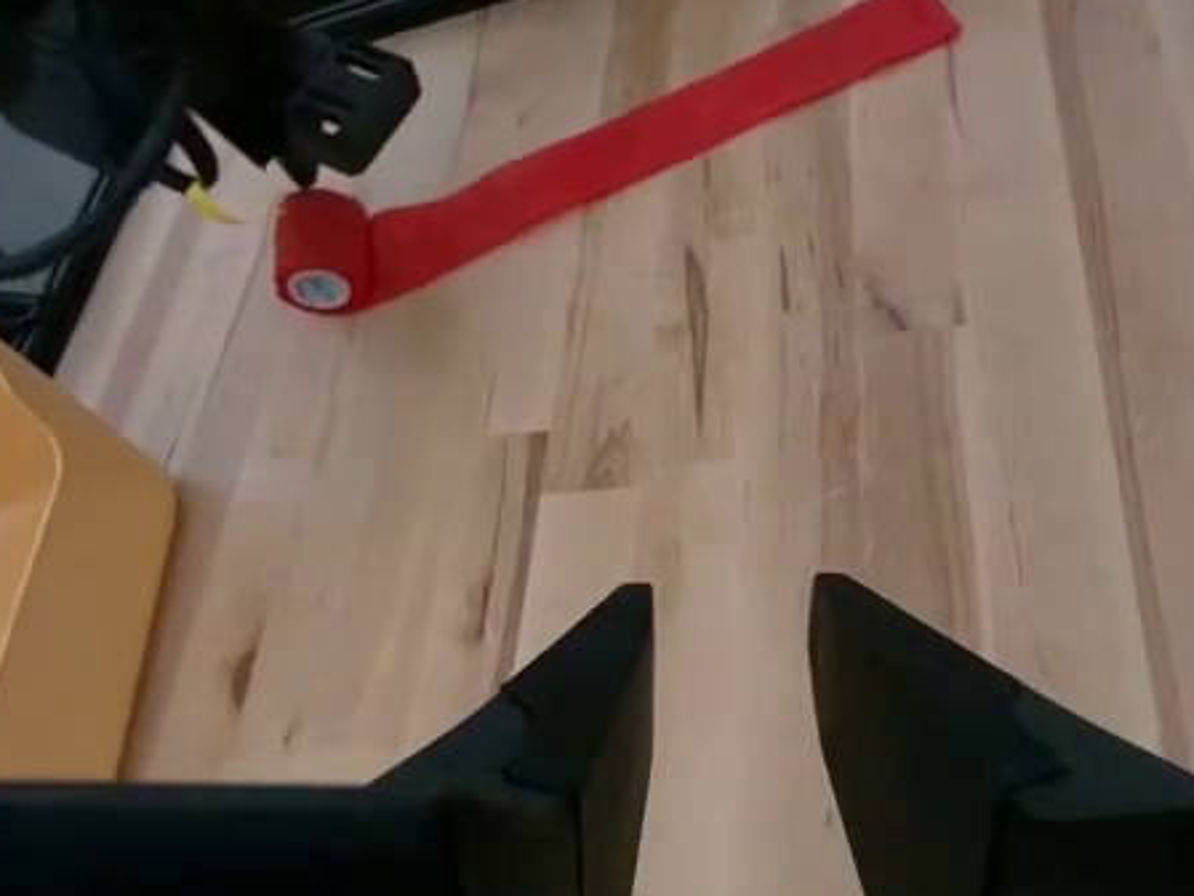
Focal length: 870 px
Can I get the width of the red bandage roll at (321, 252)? 4.6 centimetres.
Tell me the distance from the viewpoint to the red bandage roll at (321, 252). 44.5 centimetres.
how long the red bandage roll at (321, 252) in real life 6.5 centimetres.
